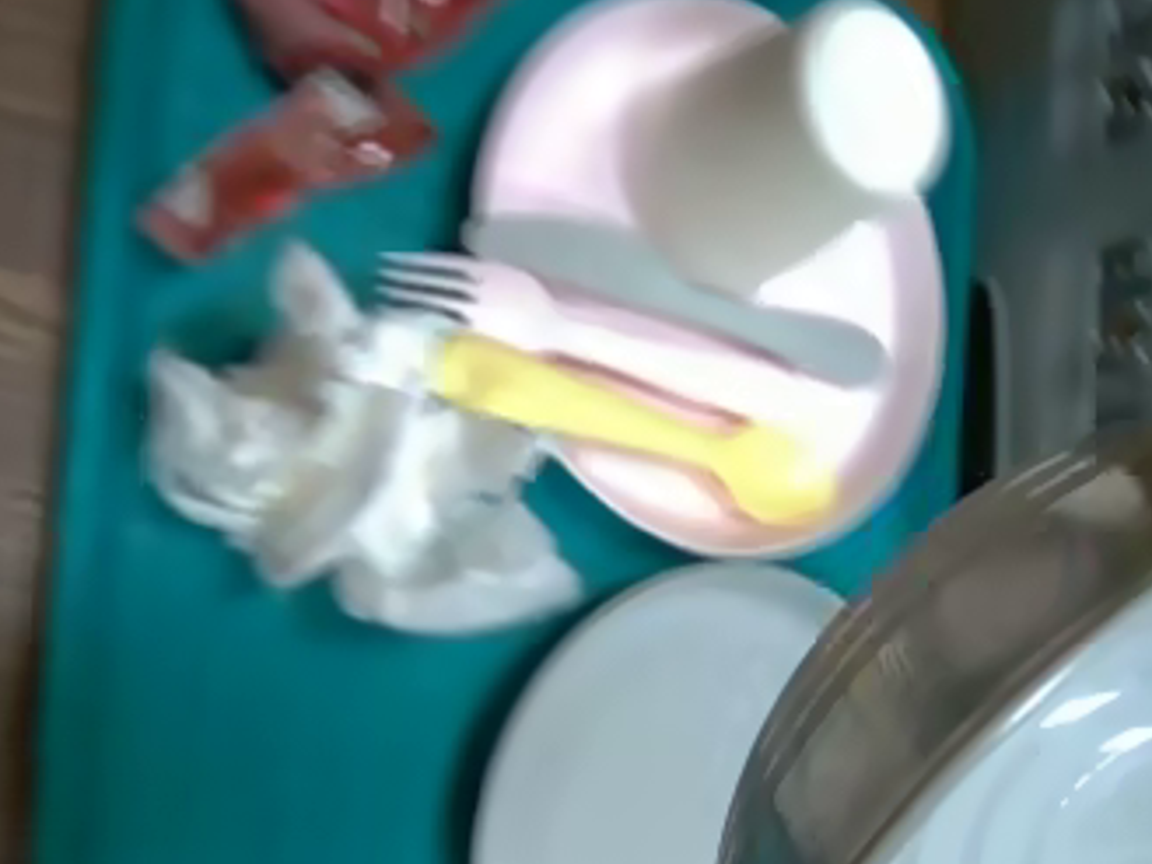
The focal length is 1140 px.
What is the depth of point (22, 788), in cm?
28.6
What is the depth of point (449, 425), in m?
0.288
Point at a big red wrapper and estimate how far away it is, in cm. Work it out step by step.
Location: (334, 134)
Edges: (143, 226), (400, 98)
Size in pixels = sqrt((400 - 143)**2 + (226 - 98)**2) = 287 px
Physical size ~ 7.9 cm
Distance from the camera = focal length * physical size / size in pixels = 1140 * 7.9 / 287 = 31.4 cm
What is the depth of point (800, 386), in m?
0.406
